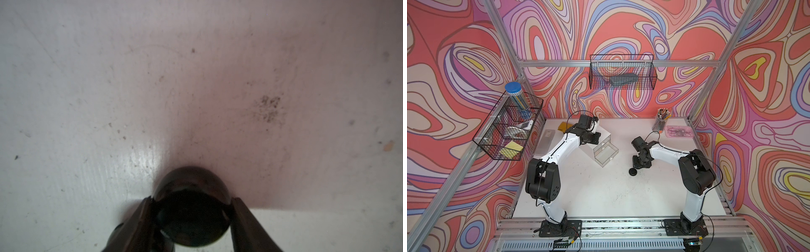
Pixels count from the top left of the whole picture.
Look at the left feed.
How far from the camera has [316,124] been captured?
79mm

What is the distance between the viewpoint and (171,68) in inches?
2.97

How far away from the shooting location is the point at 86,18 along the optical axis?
71 millimetres

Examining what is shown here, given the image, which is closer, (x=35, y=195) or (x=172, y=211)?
(x=172, y=211)

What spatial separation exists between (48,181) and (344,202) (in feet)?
0.673

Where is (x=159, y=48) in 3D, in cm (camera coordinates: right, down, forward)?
(-1.8, -3.7, 7.3)

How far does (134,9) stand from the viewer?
0.068 m

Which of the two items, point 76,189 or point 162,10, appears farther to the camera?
point 76,189

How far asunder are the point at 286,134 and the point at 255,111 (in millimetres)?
23

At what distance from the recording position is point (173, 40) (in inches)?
2.81

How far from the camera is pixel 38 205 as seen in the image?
112mm

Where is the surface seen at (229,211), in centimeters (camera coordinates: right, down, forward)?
(2.0, 4.6, 8.2)

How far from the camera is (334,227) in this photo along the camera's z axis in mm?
98

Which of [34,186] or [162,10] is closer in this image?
[162,10]

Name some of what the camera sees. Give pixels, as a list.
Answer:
- black earphone case [192, 210]

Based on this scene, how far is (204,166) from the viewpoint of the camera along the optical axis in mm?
91

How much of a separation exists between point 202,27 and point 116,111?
2.53 inches
